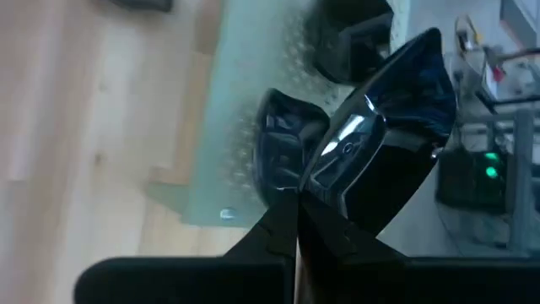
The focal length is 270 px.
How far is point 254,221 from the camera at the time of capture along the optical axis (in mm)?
213

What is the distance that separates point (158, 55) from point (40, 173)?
170mm

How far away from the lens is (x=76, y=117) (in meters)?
0.27

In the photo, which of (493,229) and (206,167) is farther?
(493,229)

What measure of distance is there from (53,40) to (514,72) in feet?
12.55

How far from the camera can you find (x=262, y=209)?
21.7 cm

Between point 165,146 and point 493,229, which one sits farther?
point 493,229

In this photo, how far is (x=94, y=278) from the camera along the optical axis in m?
0.04

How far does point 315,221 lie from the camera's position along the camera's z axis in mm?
77

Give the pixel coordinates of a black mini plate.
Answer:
[385, 118]

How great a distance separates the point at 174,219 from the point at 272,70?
8.35 inches

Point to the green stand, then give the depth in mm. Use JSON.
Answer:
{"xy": [215, 127], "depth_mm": 193}

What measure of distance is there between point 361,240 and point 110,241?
0.30 m

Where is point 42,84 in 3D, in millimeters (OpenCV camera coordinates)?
(-214, -65, 256)

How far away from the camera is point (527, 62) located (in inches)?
111.89

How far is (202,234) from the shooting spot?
34.5cm

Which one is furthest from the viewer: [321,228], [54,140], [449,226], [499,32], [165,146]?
[499,32]

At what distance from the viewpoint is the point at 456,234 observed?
255.3 cm

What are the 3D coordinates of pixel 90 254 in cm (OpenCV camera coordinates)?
(-18.2, 10.2, 27.7)
